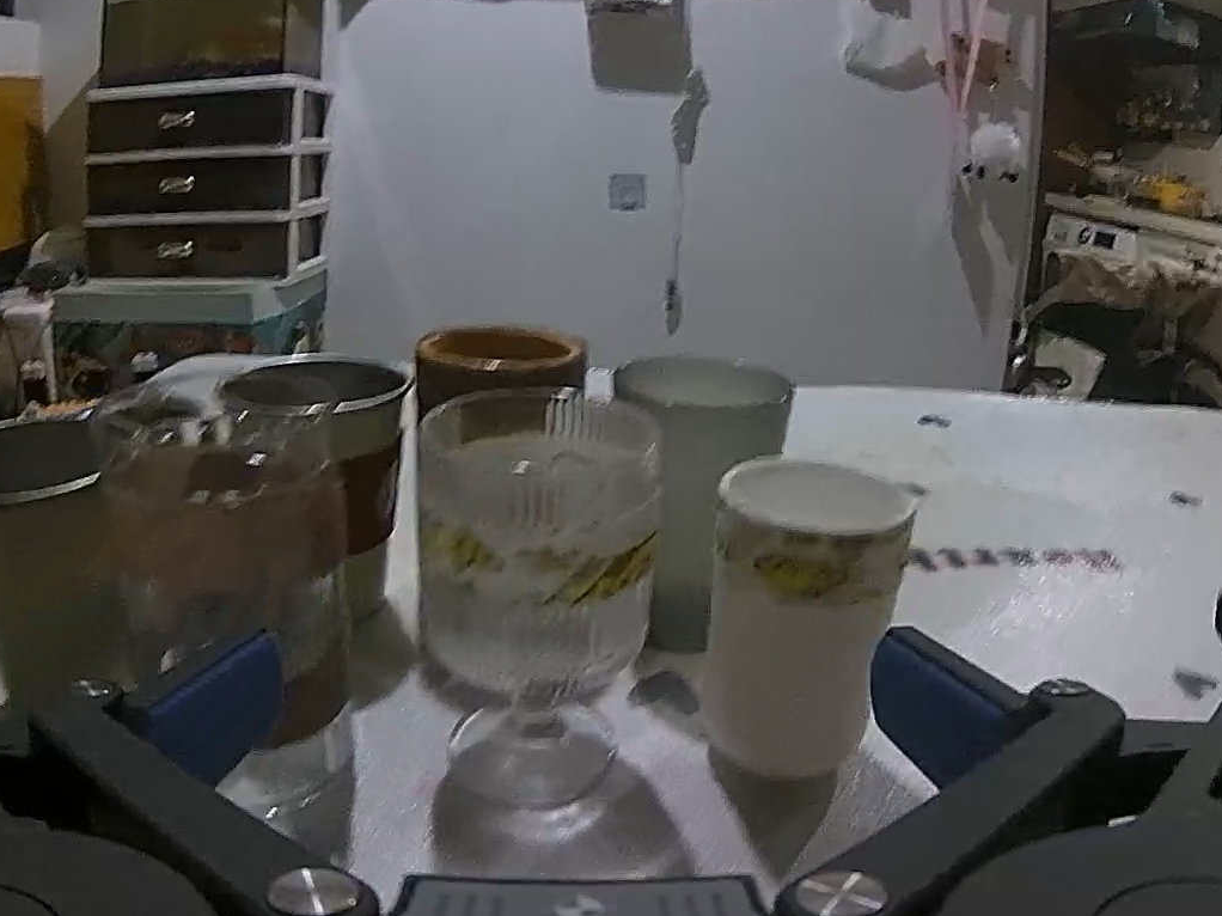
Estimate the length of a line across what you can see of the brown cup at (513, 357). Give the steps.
Physical span ≈ 7.2 cm
Opposite edges: (416, 374), (585, 345)
Span in pixels = √((585 - 416)² + (374 - 345)²) = 171 px
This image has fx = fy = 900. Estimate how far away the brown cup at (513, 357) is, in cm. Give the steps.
Distance = focal length × physical span / span in pixels = 900 × 7.2 / 171 = 37.9 cm
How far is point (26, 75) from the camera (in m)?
1.23
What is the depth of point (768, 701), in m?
0.27
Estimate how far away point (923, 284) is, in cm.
133.8
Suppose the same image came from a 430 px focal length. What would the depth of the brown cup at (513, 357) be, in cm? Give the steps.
Distance = focal length × physical span / span in pixels = 430 × 7.2 / 171 = 18.1 cm
